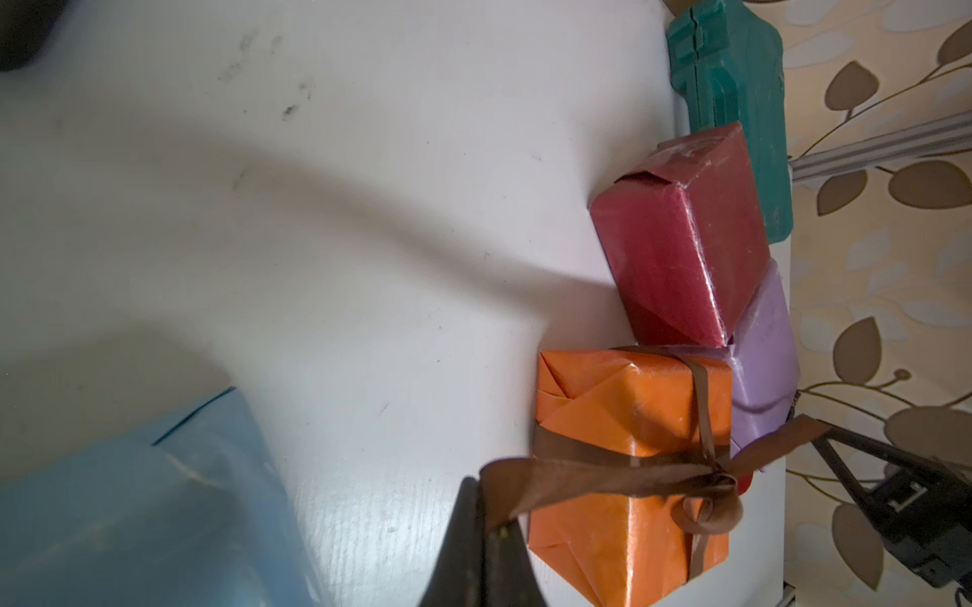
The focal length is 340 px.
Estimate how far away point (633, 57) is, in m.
0.333
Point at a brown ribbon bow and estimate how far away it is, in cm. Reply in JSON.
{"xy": [710, 502], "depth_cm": 21.8}
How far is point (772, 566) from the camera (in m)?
0.533
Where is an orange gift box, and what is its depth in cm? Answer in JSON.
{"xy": [612, 399], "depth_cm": 20.0}
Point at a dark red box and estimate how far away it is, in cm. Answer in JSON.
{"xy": [676, 216], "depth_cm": 23.7}
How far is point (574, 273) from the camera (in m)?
0.275
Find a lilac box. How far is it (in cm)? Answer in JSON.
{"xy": [761, 350], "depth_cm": 29.8}
